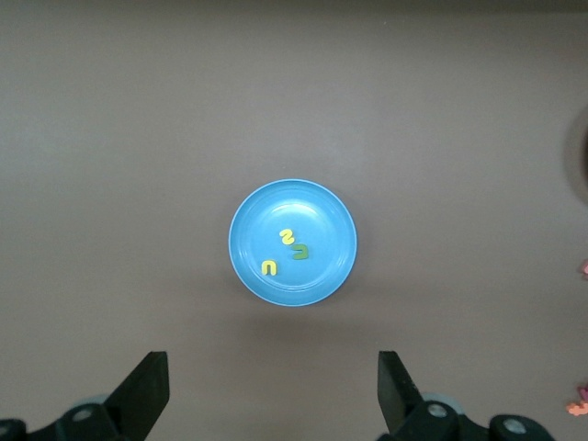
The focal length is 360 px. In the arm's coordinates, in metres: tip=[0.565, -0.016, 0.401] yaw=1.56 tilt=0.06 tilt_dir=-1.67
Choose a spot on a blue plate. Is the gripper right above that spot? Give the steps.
Blue plate: at (292, 236)
Spot straight below the gripper: (306, 242)
Error right in the picture ~ -0.022 m
Error up in the picture ~ 0.011 m
Picture right, in the arm's axes = (cos(yaw), sin(yaw)) = (cos(1.56), sin(1.56)) = (0.011, 1.000)
Picture up, in the arm's axes = (-sin(yaw), cos(yaw)) = (-1.000, 0.011)
Move = error right * picture right + error up * picture up = -0.022 * (0.011, 1.000) + 0.011 * (-1.000, 0.011) = (-0.011, -0.022) m
New position = tip + move = (0.565, -0.016) + (-0.011, -0.022) = (0.554, -0.038) m
Length of the move = sqrt((-0.011)**2 + (-0.022)**2) = 0.025 m
Lined up (within 0.02 m)? 0.025 >= 0.02, so no
